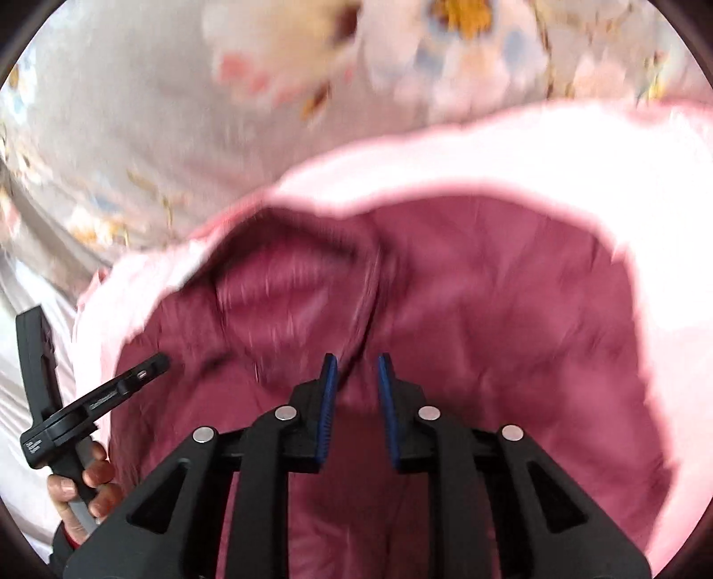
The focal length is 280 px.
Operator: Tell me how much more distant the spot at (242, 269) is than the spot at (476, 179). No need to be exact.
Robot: ~6cm
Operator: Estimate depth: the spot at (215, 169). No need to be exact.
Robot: ~31cm
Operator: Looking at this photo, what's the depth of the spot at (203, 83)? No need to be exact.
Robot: ~19cm
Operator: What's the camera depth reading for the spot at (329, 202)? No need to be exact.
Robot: ~26cm
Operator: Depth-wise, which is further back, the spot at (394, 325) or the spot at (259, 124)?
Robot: The spot at (259, 124)
